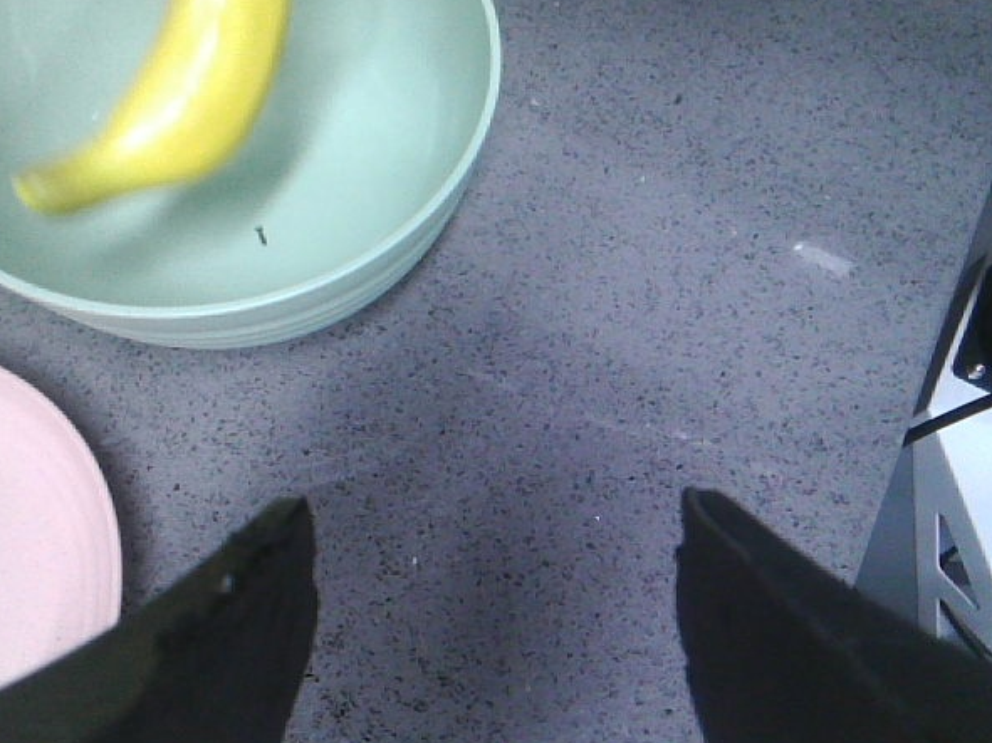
Turned upside down by a half turn, would the image show the banana in its right half?
(A) no
(B) yes
Answer: B
From the wrist camera's view, if the gripper slides left, is it moving toward or away from the banana?
(A) away from
(B) toward
Answer: B
To make the centring error on the pink plate at (37, 529) worse, should the camera be rotated right or left?
(A) right
(B) left
Answer: A
